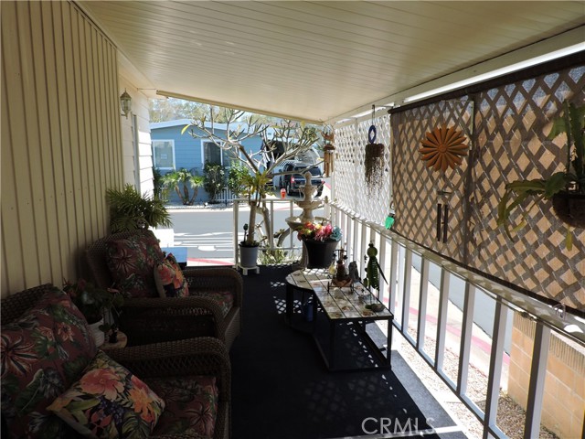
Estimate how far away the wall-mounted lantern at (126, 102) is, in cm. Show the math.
Endpoints: (126, 91), (126, 117)
Real span ≈ 28.6 cm
Span in the image = 117 - 91 = 26 px
Focal length ≈ 410 px
Distance = focal length × real span / span in the image = 410 × 28.6 / 26 = 451.0 cm
